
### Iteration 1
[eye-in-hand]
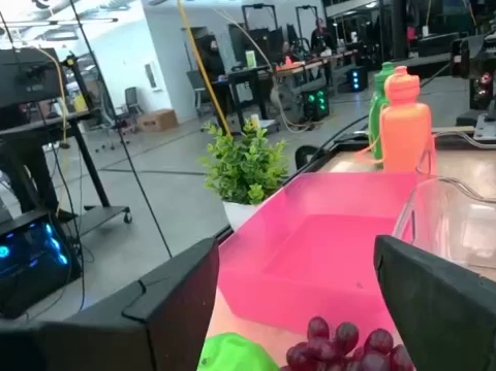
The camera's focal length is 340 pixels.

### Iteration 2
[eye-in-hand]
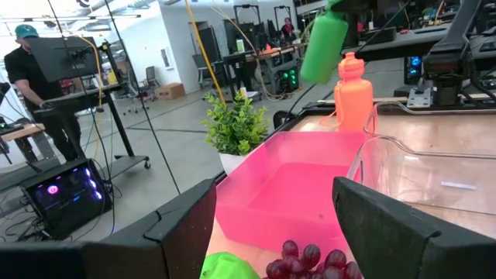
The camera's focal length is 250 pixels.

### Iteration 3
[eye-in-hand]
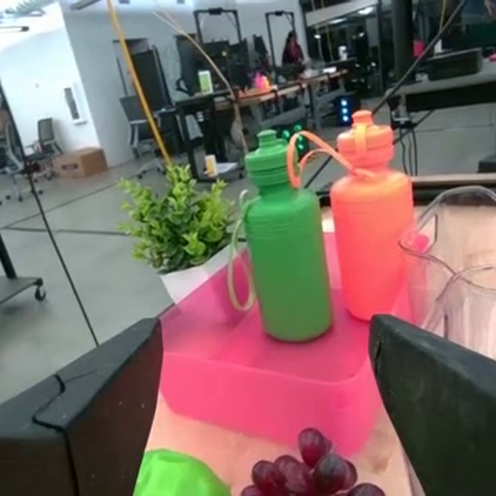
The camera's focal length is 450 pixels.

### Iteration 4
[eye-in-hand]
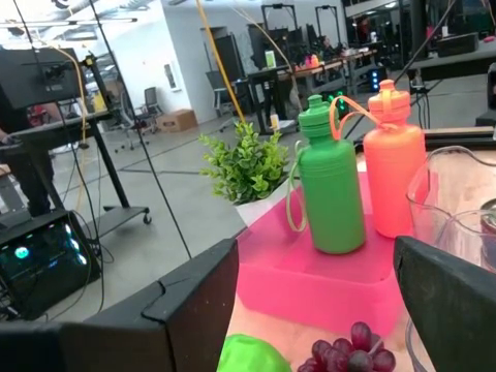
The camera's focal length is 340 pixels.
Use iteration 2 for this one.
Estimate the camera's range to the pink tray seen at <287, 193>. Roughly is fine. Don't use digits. four hundred thirty-one millimetres
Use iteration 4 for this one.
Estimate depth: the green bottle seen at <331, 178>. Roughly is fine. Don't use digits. three hundred eighty-eight millimetres
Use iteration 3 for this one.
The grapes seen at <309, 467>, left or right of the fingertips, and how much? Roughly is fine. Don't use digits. right: thirty-nine millimetres
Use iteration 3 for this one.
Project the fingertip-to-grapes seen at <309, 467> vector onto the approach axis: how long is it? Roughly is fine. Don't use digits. one hundred one millimetres
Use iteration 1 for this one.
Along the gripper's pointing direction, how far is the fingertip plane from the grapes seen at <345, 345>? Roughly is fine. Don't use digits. ninety-six millimetres
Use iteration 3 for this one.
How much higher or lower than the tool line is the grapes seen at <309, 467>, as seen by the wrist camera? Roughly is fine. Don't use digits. down: one hundred forty-seven millimetres
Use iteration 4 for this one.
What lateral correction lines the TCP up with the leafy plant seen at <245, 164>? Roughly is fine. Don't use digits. left: sixty-three millimetres
